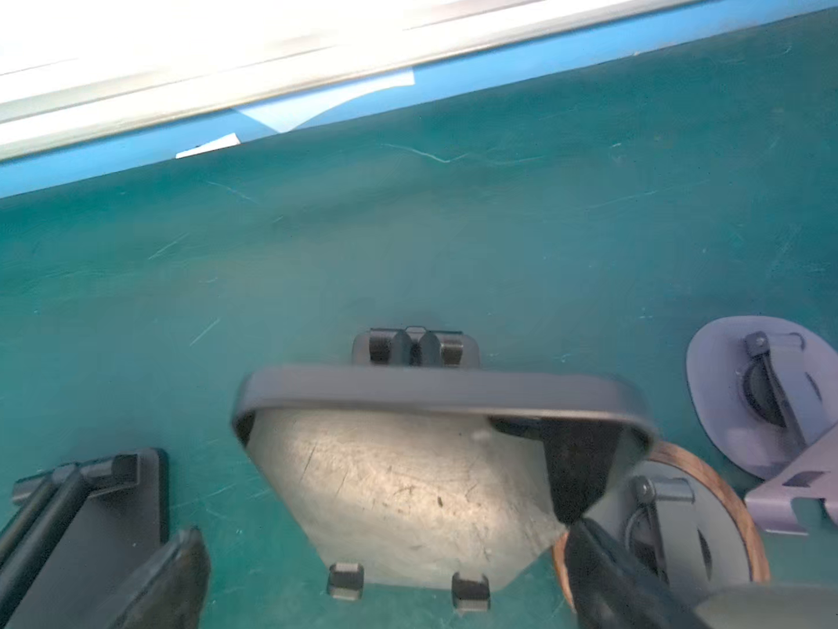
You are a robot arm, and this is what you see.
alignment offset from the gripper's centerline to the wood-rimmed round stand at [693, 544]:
Right: 14 centimeters, down: 6 centimeters
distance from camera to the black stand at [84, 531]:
20 centimeters
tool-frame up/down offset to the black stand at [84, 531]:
Down: 8 centimeters
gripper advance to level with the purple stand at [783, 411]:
10 centimeters
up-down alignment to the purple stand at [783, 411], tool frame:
Down: 3 centimeters
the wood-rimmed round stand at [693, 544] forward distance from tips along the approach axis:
5 centimeters
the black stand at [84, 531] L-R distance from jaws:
Left: 15 centimeters
